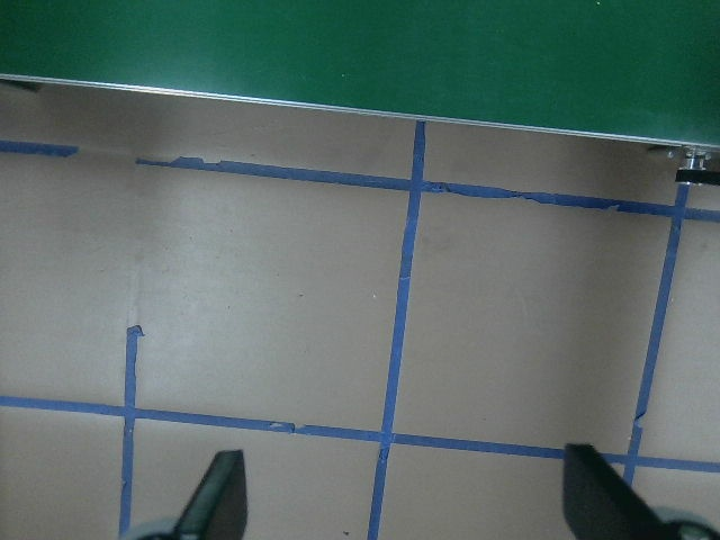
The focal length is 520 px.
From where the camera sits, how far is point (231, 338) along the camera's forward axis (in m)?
0.488

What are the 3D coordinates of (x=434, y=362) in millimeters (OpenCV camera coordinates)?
(66, 88, 491)

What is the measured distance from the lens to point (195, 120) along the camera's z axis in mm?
459

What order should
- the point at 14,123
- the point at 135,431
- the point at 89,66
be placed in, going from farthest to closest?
the point at 135,431 → the point at 14,123 → the point at 89,66

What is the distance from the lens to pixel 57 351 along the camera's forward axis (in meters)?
0.490

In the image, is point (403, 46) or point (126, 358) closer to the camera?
point (403, 46)

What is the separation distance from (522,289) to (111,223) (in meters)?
0.381

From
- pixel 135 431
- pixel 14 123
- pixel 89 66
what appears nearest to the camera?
pixel 89 66

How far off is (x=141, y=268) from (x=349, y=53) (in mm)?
268

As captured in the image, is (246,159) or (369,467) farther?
(369,467)

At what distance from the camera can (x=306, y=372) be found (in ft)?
1.616

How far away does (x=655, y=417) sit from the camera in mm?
499

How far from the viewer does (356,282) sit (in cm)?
48.0

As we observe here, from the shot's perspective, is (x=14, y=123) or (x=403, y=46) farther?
(x=14, y=123)

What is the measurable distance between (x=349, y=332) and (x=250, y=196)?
0.506 feet

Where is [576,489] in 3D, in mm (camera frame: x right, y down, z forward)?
(56, 58, 136)

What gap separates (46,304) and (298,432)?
0.868 ft

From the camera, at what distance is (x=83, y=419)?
1.641 ft

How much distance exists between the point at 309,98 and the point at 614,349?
1.173ft

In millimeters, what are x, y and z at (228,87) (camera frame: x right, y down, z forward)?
(-100, -134, 383)

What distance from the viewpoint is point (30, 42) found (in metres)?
0.377

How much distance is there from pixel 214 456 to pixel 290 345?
0.135 metres

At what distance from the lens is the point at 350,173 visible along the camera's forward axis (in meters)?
0.466
